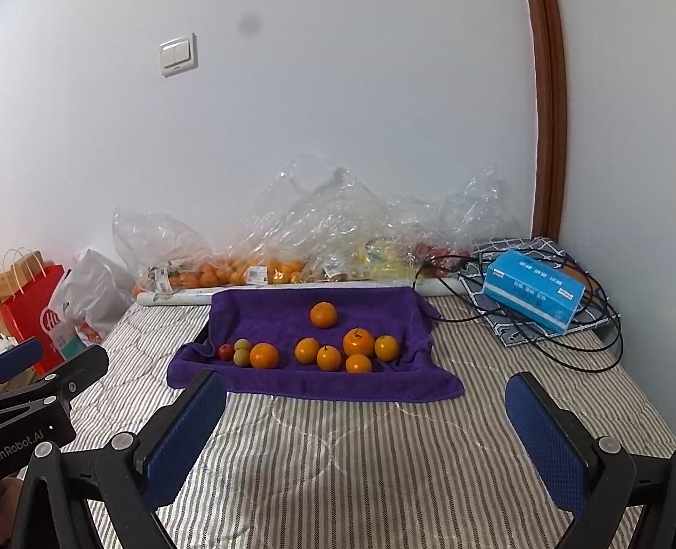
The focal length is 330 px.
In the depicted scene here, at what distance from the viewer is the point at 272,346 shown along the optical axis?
0.441 meters

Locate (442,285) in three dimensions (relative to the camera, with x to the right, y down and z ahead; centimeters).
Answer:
(18.4, 1.9, 56.2)

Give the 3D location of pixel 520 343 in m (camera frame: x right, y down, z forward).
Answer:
(0.264, 0.101, 0.420)

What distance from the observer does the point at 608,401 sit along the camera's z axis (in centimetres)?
29.0

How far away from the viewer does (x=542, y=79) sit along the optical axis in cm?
51.6

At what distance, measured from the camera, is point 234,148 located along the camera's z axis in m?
0.639

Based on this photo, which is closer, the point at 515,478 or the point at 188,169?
the point at 515,478

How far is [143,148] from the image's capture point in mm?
631

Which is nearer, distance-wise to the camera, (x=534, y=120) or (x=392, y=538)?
(x=392, y=538)

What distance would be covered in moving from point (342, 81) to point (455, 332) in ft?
1.696

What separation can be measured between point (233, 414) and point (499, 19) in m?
0.874

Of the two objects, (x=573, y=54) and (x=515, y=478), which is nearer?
(x=515, y=478)

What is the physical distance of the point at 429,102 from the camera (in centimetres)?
58.9

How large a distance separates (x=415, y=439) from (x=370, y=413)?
0.064 meters

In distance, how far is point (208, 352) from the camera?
0.461m

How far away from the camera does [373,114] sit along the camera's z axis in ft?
1.986

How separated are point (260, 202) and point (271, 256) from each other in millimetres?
114

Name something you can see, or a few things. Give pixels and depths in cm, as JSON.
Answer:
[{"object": "blue box", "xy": [532, 288], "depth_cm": 42.6}, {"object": "small red fruit", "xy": [225, 351], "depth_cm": 45.8}, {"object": "purple towel", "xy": [274, 313], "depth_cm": 56.4}]
